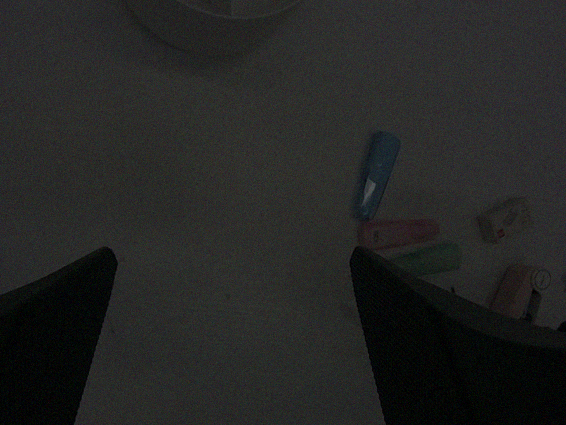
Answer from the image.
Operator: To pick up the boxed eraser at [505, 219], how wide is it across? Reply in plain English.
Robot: About 3.5 cm across.
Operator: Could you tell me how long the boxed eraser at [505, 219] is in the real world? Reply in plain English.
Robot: Around 5.9 cm, longest side.
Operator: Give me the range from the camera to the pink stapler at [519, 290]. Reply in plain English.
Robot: Depth: 39.5 cm.
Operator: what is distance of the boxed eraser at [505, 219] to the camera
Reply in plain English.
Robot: The boxed eraser at [505, 219] sits about 39.8 cm away.
